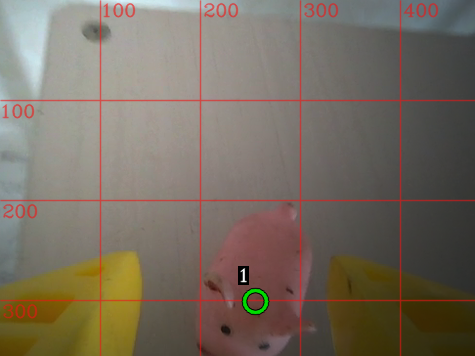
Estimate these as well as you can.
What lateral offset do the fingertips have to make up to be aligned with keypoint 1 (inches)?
0.2 inches to the right.
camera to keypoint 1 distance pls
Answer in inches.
4.1 inches.
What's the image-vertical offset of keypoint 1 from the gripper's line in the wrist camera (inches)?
0.5 inches down.
